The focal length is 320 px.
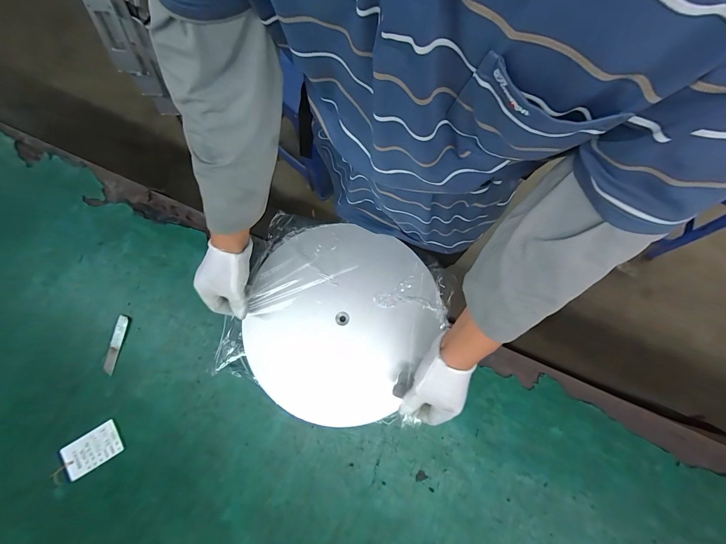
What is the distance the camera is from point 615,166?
0.231 meters

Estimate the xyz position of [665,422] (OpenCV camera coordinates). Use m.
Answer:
(0.481, 0.239, 0.507)

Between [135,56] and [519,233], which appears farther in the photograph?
[135,56]

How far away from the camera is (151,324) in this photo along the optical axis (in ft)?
1.787

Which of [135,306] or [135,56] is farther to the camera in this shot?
[135,56]

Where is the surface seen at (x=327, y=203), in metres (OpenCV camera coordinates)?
(-0.152, -0.295, 1.370)

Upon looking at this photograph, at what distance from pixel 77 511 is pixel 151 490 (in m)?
0.098

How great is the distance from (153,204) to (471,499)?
0.731m

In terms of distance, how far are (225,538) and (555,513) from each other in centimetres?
48.5

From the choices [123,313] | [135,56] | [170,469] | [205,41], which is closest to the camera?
[205,41]

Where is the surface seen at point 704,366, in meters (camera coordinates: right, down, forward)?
(1.355, 0.377, 1.264)

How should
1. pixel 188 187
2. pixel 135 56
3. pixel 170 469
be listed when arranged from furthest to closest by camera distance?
1. pixel 188 187
2. pixel 135 56
3. pixel 170 469

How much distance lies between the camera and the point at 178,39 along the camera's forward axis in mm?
285

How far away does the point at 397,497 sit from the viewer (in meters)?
0.485

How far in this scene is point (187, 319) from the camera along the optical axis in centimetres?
54.7

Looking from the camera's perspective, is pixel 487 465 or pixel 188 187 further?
pixel 188 187

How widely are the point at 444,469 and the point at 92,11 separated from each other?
1.410m

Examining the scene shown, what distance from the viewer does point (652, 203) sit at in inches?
9.05

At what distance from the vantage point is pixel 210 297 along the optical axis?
0.480 meters

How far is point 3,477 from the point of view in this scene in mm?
464

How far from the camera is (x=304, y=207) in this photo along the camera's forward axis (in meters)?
1.341

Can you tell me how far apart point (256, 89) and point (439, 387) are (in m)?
0.394

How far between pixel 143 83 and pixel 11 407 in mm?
1040
